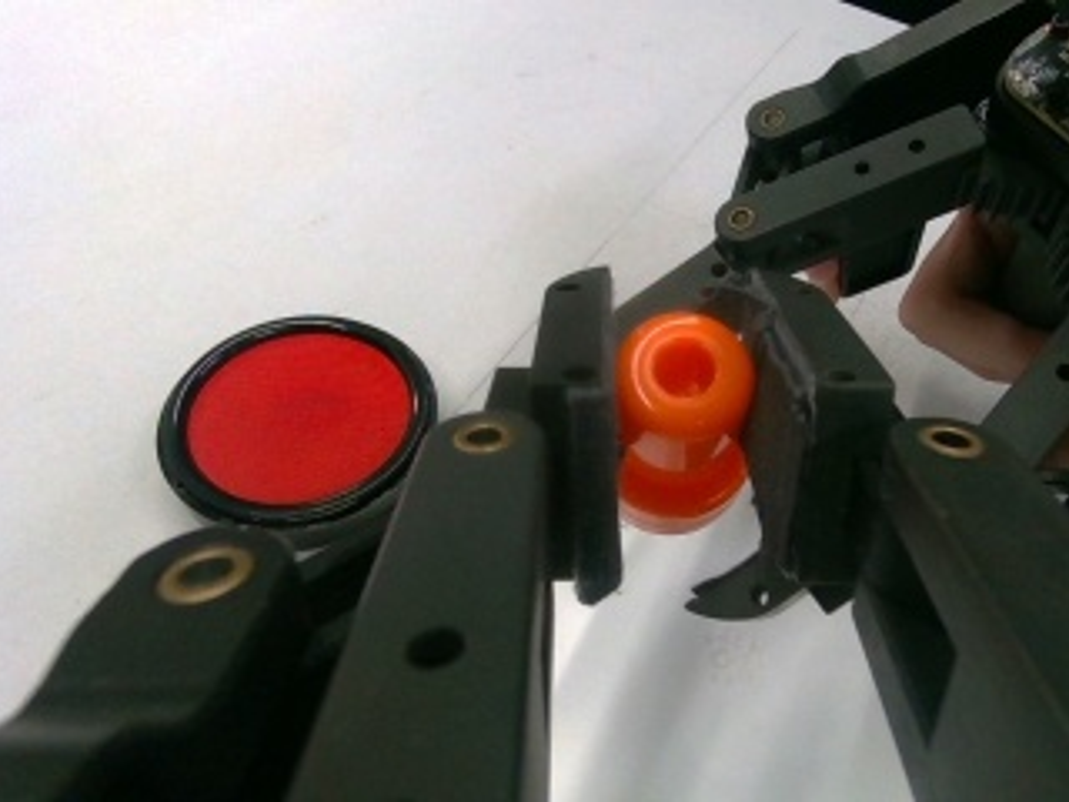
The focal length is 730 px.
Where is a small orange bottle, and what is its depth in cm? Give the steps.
Location: (683, 359)
Edge pixels: (686, 315), (686, 529)
Span in the image = 529 - 315 = 214 px
Physical span: about 3.3 cm
Depth = focal length * physical span / span in the image = 730 * 3.3 / 214 = 11.3 cm
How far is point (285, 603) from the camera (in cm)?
6.2
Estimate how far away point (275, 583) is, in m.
0.06
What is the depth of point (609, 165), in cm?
29.5
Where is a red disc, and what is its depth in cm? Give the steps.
Location: (302, 409)
Edge pixels: (188, 419), (409, 419)
Span in the image = 409 - 188 = 221 px
Physical span: about 5.4 cm
Depth = focal length * physical span / span in the image = 730 * 5.4 / 221 = 17.8 cm
